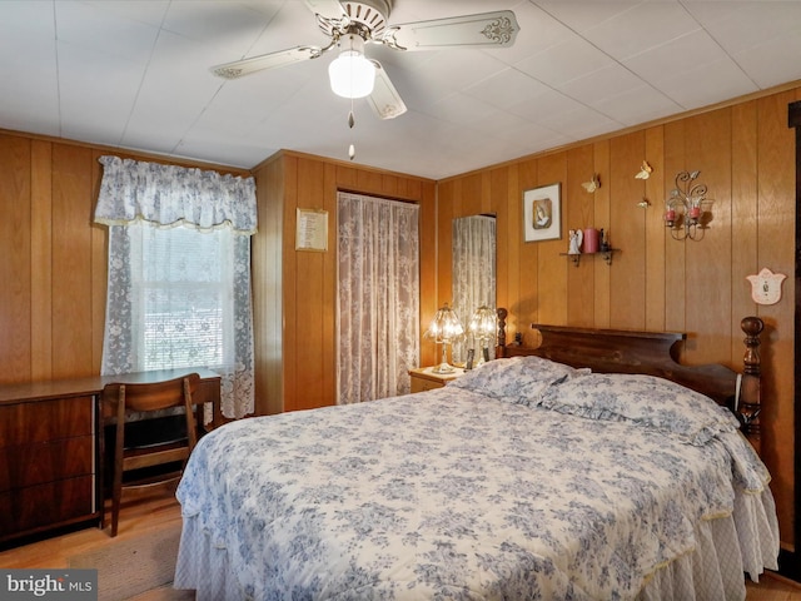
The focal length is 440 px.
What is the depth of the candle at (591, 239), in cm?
282.7
